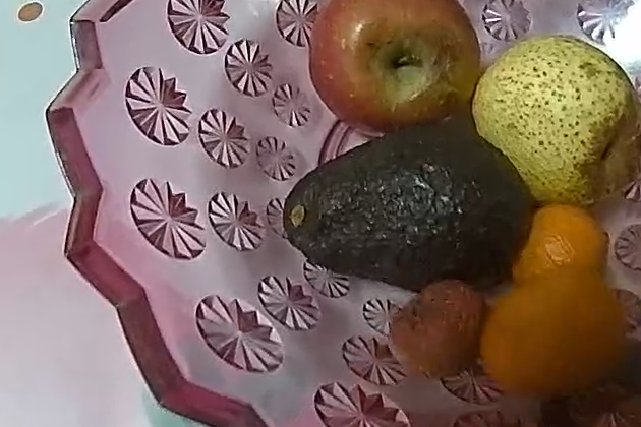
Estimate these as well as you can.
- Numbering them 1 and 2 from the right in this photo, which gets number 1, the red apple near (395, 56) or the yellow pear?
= the yellow pear
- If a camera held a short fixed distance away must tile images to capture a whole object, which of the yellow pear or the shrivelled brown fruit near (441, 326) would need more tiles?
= the yellow pear
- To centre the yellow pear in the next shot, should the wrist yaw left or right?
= right
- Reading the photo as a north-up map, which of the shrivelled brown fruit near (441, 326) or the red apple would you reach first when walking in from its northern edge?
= the red apple
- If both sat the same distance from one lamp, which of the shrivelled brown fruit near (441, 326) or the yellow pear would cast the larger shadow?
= the yellow pear
